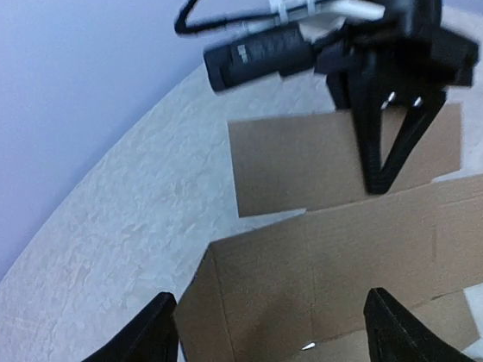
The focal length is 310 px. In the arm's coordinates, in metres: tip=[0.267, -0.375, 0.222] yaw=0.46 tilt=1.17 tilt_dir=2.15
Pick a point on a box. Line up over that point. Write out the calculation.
Box: pixel (279, 288)
Spot straight below the gripper: (326, 340)
Error right in the picture ≈ -0.019 m
Error up in the picture ≈ 0.031 m
Picture right, in the arm's axes = (cos(yaw), sin(yaw)) = (cos(0.46), sin(0.46)) = (0.896, 0.444)
Picture up, in the arm's axes = (-sin(yaw), cos(yaw)) = (-0.444, 0.896)
Move = error right × picture right + error up × picture up = -0.019 × (0.896, 0.444) + 0.031 × (-0.444, 0.896) = (-0.031, 0.019) m
Target = tip + move = (0.267, -0.375) + (-0.031, 0.019) = (0.236, -0.356) m
Length of the move = √((-0.031)² + 0.019²) = 0.036 m
Lined up to begin with (within 0.02 m)? 0.036 ≥ 0.02, so no
